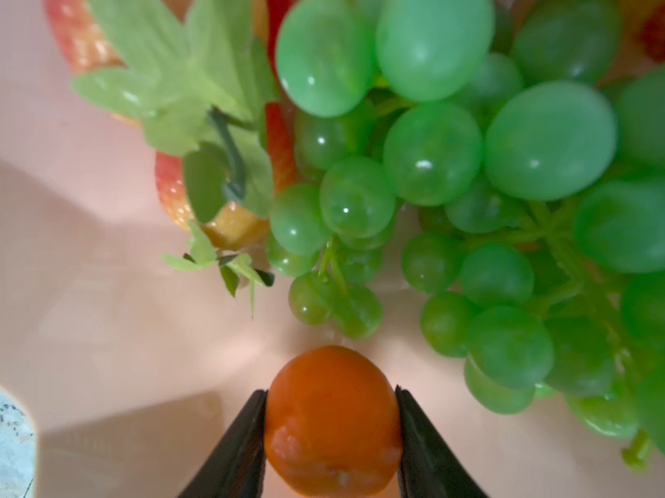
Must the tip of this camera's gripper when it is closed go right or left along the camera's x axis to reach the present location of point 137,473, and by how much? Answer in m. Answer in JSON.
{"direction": "left", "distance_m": 0.056}

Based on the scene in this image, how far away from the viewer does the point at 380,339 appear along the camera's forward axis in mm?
114

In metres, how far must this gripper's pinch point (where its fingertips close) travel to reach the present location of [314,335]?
0.024

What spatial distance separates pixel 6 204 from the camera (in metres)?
0.074

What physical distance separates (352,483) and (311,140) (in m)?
0.080

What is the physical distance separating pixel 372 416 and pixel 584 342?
53 mm

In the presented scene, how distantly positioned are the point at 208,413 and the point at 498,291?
0.324 feet

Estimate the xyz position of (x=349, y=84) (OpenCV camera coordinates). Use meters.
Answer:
(0.003, -0.028, 0.051)

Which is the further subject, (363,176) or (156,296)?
(156,296)

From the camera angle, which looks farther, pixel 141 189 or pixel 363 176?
pixel 141 189

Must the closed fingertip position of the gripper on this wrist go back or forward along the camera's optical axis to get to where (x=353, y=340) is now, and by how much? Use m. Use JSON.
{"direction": "forward", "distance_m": 0.018}

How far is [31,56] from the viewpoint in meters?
0.071

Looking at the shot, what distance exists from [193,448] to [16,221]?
0.081 meters

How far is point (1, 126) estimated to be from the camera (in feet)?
0.236

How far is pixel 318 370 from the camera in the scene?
8.1cm

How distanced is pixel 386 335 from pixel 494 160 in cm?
7.8

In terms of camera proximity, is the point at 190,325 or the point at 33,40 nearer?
the point at 33,40

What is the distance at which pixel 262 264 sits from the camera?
0.100 metres

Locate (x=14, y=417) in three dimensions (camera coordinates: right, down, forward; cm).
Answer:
(-16.9, 8.4, 14.9)

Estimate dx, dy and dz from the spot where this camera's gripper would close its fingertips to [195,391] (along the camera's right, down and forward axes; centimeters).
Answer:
(-4.6, -0.2, 0.4)

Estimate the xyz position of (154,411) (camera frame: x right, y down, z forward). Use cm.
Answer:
(-5.8, 4.9, 9.1)

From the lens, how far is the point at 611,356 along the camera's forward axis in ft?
0.207

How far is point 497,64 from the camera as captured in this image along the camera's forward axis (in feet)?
0.173

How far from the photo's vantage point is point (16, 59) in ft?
0.228
